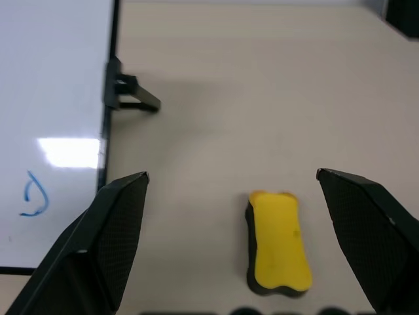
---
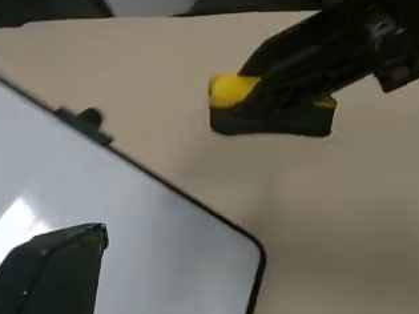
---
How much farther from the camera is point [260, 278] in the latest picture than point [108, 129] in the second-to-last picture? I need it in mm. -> 88 millimetres
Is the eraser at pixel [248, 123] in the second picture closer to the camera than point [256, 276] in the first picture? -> No
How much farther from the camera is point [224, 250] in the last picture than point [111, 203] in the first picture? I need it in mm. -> 203 millimetres
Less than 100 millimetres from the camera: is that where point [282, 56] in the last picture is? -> No
